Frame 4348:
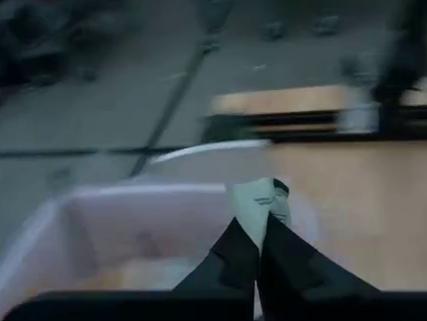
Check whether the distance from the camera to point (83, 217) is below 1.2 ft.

Yep

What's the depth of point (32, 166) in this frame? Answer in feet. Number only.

8.4

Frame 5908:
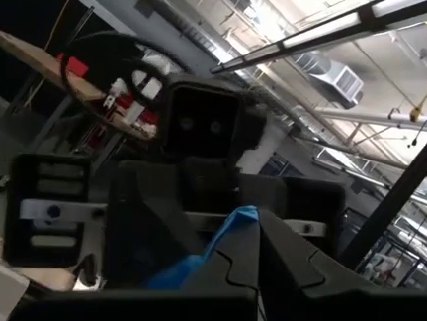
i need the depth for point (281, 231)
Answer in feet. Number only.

0.3

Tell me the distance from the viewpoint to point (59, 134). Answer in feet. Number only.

11.7

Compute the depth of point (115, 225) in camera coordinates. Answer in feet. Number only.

0.5

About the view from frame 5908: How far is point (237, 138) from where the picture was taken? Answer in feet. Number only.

0.7

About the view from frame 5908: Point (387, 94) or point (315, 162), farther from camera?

point (315, 162)

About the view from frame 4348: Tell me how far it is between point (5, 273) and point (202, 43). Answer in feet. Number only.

10.1

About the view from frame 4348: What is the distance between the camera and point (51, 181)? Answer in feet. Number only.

7.6

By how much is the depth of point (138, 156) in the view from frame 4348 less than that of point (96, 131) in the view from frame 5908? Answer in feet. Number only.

4.8

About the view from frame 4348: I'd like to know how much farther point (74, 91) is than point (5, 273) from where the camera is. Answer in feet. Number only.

9.9

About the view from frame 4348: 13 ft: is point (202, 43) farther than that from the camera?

Nope

